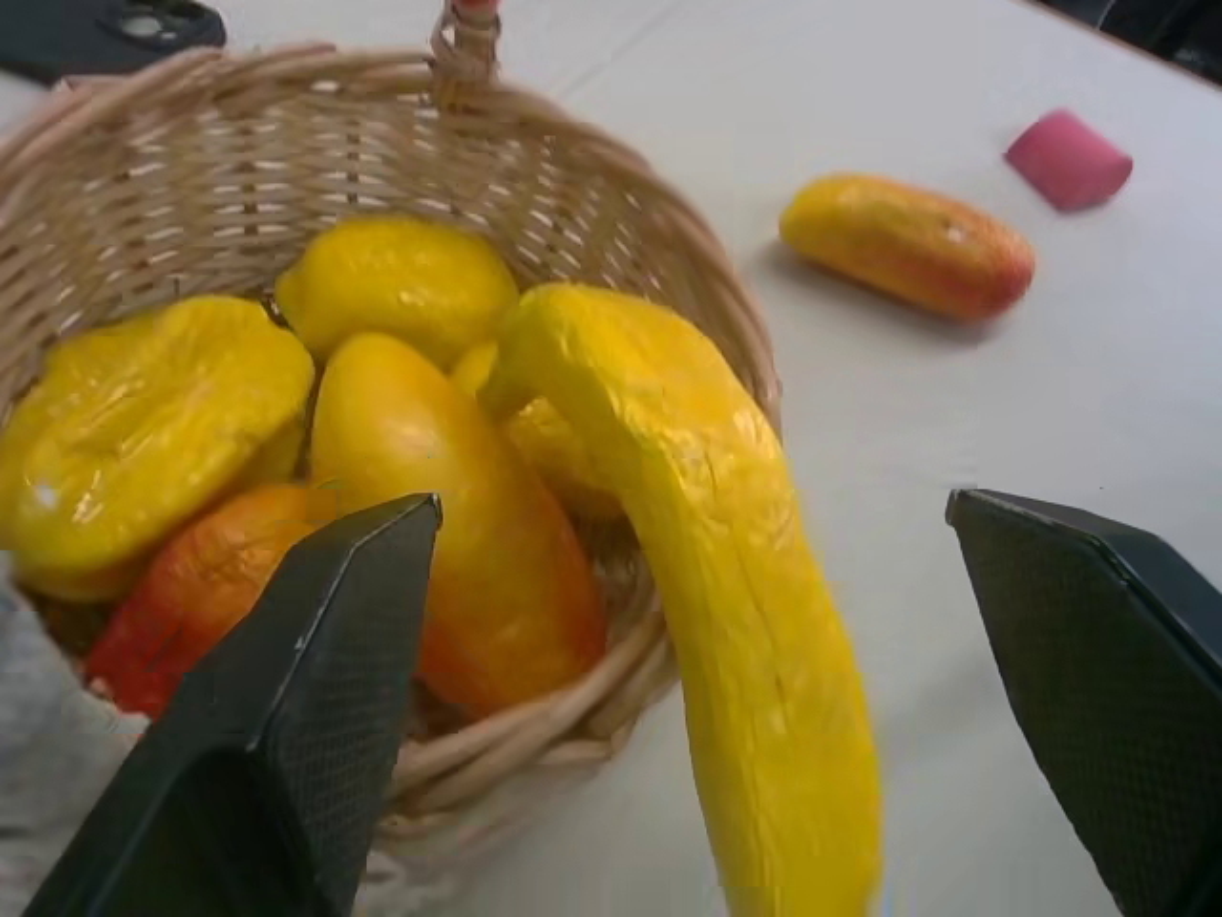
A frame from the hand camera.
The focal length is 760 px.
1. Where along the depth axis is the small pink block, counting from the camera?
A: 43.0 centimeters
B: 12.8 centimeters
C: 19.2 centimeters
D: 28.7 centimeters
A: 43.0 centimeters
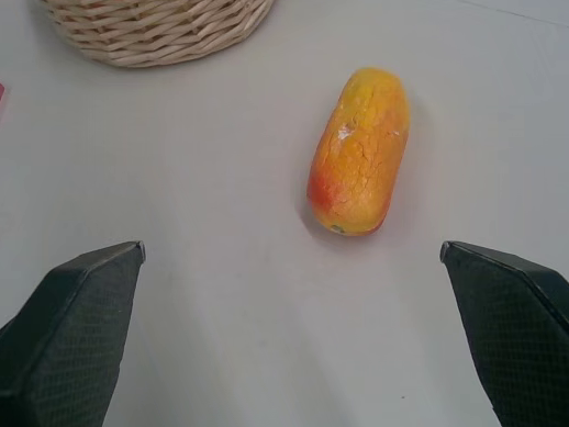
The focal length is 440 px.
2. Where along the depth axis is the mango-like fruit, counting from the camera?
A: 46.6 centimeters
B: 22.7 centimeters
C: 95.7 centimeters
B: 22.7 centimeters
